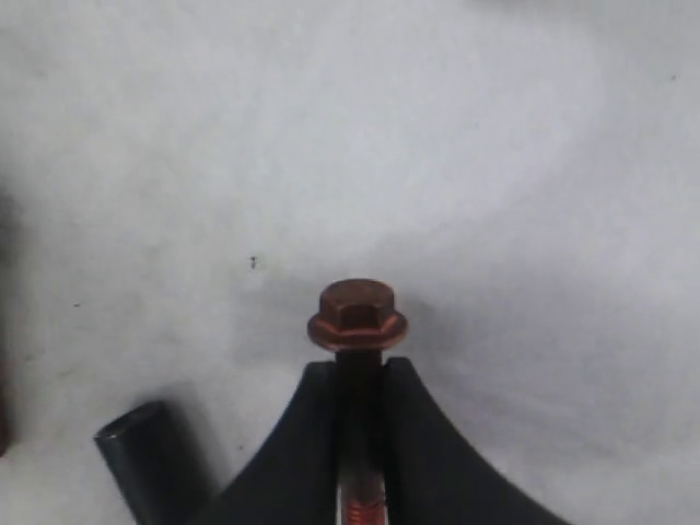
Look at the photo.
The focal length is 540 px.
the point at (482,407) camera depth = 160 mm
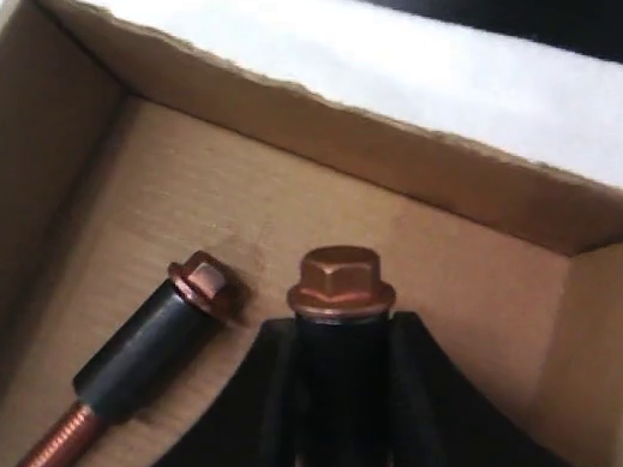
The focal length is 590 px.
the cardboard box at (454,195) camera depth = 155 mm
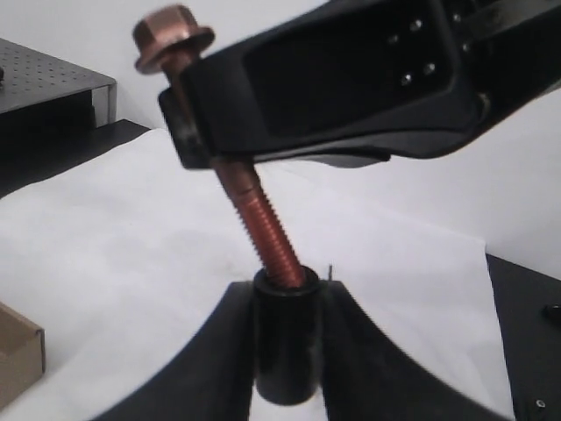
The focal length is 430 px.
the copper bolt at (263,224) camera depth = 102 mm
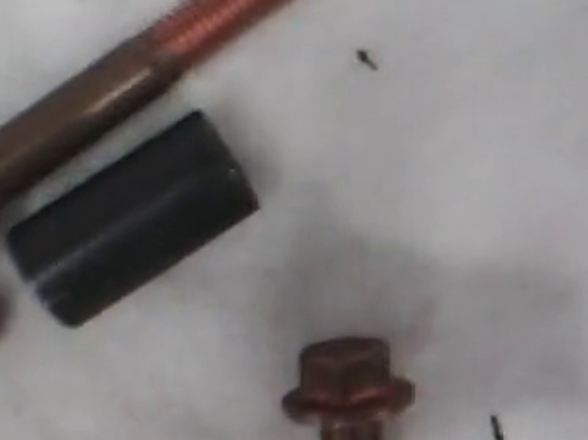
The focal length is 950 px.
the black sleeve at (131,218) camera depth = 135 mm
